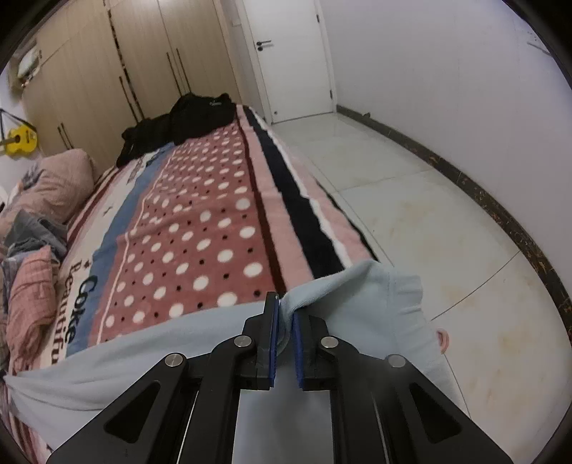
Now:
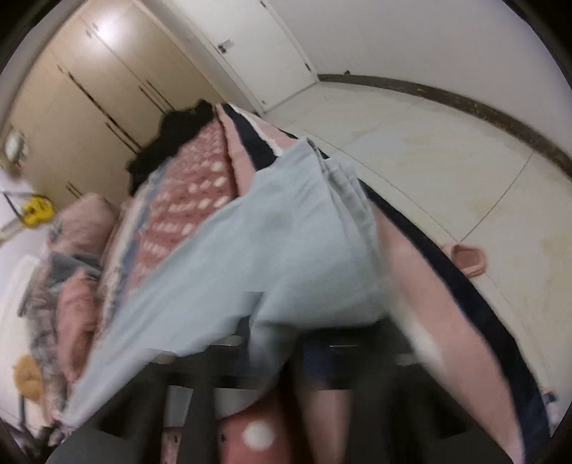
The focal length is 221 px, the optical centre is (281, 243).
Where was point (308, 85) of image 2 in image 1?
[324, 112]
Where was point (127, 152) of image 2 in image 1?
[128, 117]
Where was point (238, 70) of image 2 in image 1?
[265, 73]
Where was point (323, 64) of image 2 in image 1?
[346, 97]
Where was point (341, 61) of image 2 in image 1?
[365, 101]
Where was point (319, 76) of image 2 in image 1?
[338, 106]
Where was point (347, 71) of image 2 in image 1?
[368, 114]
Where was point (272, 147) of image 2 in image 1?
[318, 216]
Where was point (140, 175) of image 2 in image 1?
[134, 149]
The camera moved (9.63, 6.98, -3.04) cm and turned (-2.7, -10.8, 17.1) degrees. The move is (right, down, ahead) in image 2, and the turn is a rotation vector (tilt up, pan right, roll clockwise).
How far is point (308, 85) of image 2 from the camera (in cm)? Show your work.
Same point in image 1: (324, 112)
Lens distortion: too large to triangulate
Depth: about 214.7 cm
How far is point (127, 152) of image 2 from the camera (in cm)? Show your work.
Same point in image 1: (128, 117)
Lens distortion: too large to triangulate
Depth: about 149.7 cm
